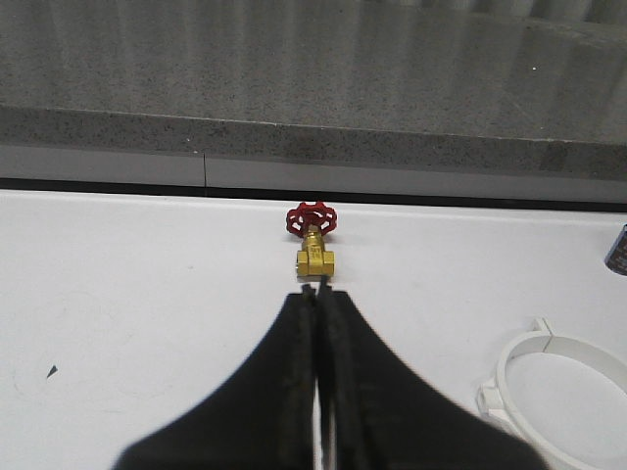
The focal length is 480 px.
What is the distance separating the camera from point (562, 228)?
56.2cm

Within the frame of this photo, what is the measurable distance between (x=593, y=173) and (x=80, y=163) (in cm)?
57.0

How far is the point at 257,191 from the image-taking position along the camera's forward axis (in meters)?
0.559

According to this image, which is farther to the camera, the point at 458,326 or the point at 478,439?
the point at 458,326

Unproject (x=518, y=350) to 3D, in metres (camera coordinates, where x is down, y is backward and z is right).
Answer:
(0.113, -0.398, 0.168)

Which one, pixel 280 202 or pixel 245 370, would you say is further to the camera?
pixel 280 202

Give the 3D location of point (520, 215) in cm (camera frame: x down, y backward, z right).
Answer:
(0.3, -57.5, 24.6)

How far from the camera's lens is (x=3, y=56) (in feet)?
1.885

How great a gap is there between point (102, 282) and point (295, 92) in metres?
0.298

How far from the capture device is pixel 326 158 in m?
0.521

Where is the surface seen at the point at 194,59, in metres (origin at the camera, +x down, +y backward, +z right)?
(-0.200, -0.627, -0.156)

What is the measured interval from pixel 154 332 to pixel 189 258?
9.2cm

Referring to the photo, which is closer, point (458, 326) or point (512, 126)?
point (458, 326)

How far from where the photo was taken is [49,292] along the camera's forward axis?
1.353 feet

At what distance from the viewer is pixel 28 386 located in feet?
1.115

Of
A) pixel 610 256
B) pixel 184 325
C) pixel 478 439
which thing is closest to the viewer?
pixel 478 439

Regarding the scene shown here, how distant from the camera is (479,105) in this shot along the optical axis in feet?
1.935

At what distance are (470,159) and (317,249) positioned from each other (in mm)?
207

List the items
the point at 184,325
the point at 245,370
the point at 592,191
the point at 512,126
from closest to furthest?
the point at 245,370
the point at 184,325
the point at 512,126
the point at 592,191

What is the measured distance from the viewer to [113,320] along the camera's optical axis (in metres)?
0.393

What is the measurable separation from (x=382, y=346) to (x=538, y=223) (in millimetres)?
534

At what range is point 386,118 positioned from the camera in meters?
0.529

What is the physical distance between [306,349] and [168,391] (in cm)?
29.3
